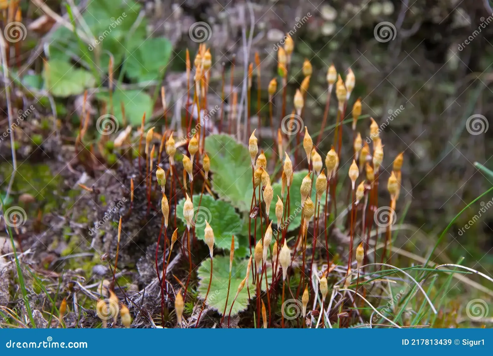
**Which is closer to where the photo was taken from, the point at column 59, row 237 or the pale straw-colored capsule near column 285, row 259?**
The pale straw-colored capsule near column 285, row 259.

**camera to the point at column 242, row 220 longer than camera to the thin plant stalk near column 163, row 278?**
Yes.

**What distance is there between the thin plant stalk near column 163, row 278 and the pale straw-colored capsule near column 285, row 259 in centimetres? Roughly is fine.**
3 cm.

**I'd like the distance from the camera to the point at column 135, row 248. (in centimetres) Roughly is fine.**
14 cm.

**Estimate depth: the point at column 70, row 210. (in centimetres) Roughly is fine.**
16 cm.

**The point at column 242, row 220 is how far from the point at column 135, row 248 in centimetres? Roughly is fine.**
3 cm.

